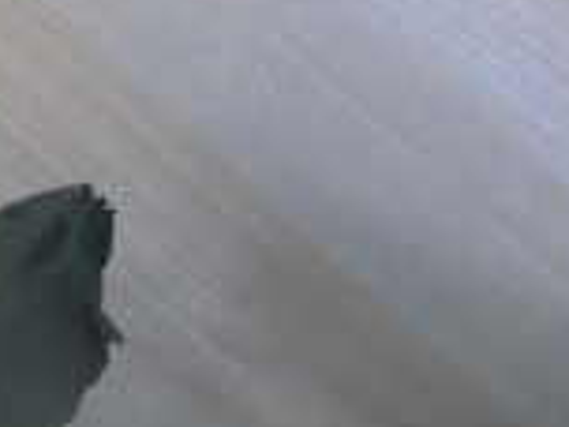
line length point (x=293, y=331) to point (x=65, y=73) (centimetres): 5.6
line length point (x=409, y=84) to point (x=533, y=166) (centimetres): 2.1
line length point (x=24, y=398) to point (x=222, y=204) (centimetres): 4.9
